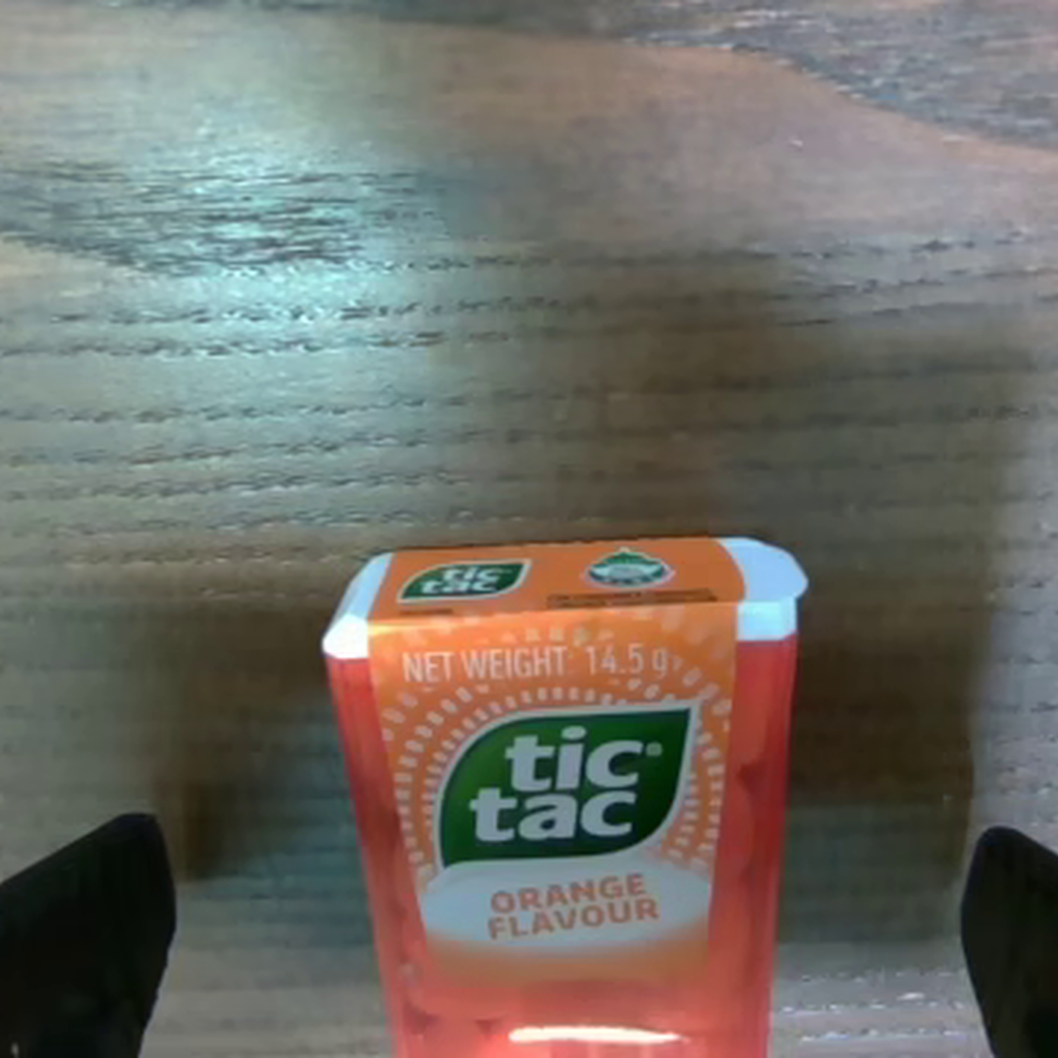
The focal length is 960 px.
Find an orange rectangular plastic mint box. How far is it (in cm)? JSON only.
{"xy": [562, 674], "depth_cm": 7.6}
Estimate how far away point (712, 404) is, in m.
0.084
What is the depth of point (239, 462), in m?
0.085
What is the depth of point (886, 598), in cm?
9.0
